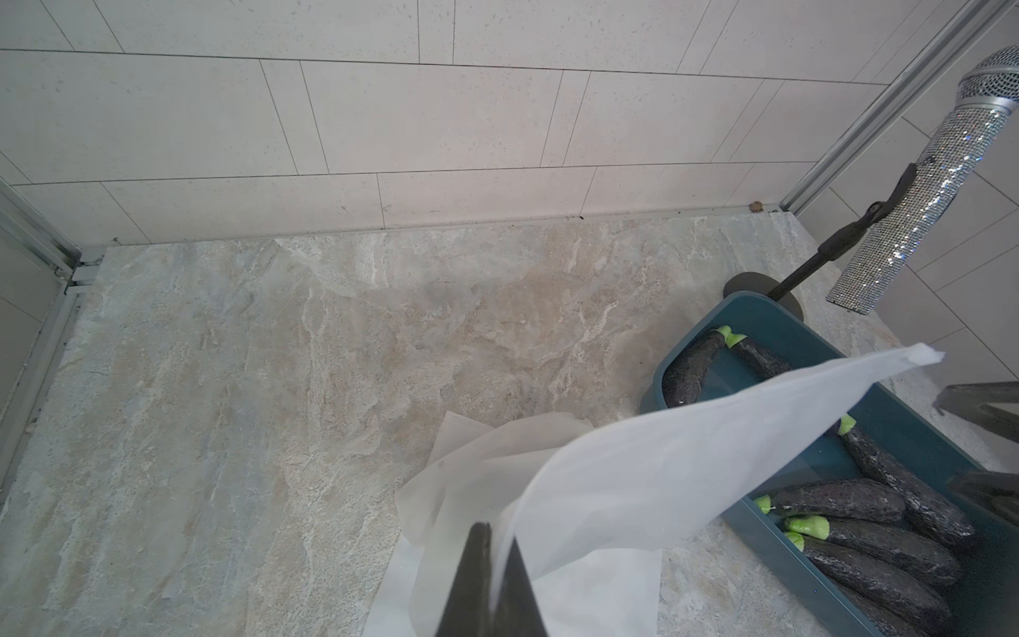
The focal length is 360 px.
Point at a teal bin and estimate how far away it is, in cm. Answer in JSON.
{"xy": [766, 319], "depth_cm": 46.0}
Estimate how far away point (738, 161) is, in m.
0.60
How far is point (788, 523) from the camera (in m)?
0.38
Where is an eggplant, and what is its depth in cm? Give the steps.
Position in the image: (861, 498)
Edge pixels: (773, 495), (904, 502)
Size in pixels = √((904 - 773)² + (502 - 495)²) = 131 px
True size ≈ 13.4 cm
Distance from the camera = focal length × true size / size in pixels = 360 × 13.4 / 131 = 36.8 cm
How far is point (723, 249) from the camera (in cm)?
59.0
